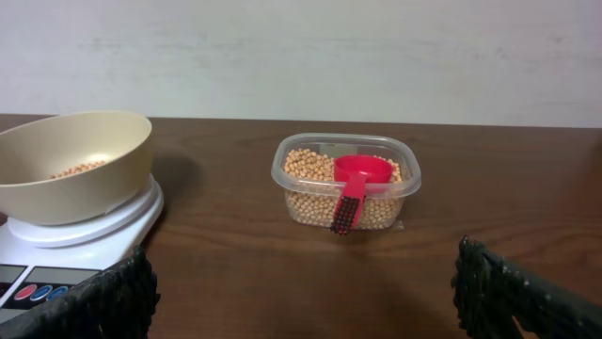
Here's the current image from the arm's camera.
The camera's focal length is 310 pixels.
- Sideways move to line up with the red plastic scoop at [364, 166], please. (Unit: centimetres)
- 7.6 cm right, approximately.
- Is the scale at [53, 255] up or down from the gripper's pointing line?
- It's down.
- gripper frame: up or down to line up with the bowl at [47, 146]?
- Move the gripper down.
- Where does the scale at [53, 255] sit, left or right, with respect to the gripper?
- Going by the photo, left.
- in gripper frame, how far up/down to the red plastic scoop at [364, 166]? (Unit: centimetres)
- The gripper should go 7.5 cm down.
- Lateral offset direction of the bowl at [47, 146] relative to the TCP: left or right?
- It's left for the bowl at [47, 146].
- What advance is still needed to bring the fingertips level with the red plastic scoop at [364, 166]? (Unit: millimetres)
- I'd say 254 mm.
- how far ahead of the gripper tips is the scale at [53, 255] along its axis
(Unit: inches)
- About 6.0 in.
